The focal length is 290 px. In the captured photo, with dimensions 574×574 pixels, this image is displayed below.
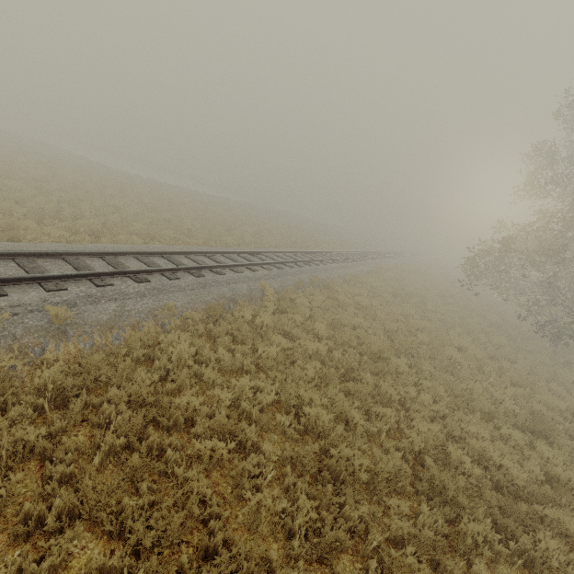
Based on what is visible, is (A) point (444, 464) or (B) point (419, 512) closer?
(B) point (419, 512)

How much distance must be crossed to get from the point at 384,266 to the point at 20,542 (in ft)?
88.4

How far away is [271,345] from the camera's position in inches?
329

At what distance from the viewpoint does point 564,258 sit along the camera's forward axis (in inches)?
566

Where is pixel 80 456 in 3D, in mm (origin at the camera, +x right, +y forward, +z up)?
(-2997, 4225, -2462)

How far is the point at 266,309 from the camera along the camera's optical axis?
10.3 m

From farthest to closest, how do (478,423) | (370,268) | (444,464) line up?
1. (370,268)
2. (478,423)
3. (444,464)

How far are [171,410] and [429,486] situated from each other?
193 inches

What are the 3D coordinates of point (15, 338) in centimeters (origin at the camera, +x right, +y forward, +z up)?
(-490, 525, -94)

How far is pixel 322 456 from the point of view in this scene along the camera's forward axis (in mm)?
5105

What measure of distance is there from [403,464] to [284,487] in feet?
7.98

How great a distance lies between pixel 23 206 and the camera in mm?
13289

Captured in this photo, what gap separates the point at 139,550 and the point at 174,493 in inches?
28.8

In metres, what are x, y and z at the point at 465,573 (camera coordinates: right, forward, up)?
(2.66, 4.38, -4.26)

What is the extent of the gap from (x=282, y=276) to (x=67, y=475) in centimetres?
1117

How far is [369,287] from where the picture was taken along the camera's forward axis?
17831 mm

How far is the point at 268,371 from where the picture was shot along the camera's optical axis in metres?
6.96

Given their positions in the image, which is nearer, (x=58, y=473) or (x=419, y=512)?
(x=58, y=473)

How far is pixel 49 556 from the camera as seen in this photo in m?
3.06

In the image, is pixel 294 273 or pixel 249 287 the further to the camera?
pixel 294 273

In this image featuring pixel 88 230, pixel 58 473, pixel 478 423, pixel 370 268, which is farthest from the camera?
pixel 370 268

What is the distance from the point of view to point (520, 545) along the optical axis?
479cm

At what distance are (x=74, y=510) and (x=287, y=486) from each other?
9.40 ft
